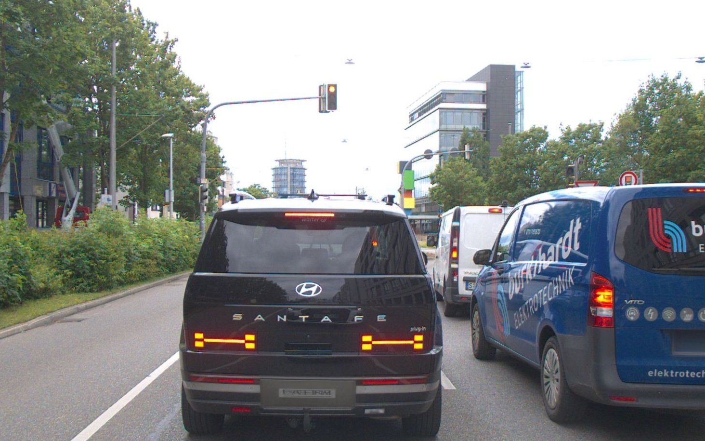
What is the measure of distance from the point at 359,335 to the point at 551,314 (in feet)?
7.68

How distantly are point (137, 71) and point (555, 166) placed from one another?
106ft

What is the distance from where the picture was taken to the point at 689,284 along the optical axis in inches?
216

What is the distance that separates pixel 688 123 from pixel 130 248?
3858cm

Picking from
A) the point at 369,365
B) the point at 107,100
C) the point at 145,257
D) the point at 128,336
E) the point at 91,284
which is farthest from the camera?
the point at 107,100

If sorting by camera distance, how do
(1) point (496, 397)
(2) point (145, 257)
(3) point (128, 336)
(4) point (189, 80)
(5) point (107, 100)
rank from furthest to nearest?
(4) point (189, 80), (5) point (107, 100), (2) point (145, 257), (3) point (128, 336), (1) point (496, 397)

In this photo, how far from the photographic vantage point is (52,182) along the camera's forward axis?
44658mm

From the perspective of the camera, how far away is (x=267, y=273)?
4.90 metres

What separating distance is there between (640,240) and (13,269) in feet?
38.3

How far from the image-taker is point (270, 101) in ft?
93.3

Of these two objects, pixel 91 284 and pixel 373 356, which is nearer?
pixel 373 356

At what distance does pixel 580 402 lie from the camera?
613cm

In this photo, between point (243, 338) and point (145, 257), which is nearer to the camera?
point (243, 338)

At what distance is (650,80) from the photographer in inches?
2520

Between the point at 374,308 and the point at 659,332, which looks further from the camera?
the point at 659,332

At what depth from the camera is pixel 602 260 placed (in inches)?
221

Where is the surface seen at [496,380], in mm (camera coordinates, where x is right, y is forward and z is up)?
(1471, 7963, -1562)

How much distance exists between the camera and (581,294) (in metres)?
5.92

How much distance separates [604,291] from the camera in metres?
5.58

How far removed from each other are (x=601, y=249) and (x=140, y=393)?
4.31 m

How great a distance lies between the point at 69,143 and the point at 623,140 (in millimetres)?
41695

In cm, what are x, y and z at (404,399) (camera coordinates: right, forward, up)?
(32, 488, -107)

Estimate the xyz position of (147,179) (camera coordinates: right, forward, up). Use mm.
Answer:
(-13376, 50533, 2546)
